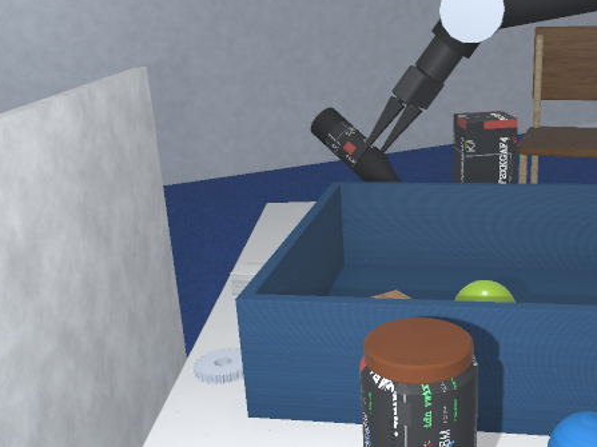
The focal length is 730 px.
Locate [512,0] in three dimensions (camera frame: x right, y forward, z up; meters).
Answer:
(0.330, 1.115, 0.344)

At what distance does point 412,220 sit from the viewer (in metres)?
0.989

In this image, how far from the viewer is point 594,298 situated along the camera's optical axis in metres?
0.864

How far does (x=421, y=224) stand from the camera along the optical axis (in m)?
0.988

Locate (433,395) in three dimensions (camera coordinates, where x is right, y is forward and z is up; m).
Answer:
(0.094, 0.497, -0.119)

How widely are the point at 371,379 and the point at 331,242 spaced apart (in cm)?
44.5

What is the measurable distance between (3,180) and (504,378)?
1.867ft

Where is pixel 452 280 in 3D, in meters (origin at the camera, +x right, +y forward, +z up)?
(0.203, 0.949, -0.076)

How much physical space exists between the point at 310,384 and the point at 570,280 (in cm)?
43.7

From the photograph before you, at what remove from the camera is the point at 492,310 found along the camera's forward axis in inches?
23.25

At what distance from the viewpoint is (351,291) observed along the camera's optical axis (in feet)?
3.088

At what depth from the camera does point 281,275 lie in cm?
73.7

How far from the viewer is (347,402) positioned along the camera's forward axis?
0.653m

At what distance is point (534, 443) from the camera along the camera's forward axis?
1.983 feet

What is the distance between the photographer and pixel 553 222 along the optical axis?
93.9 cm
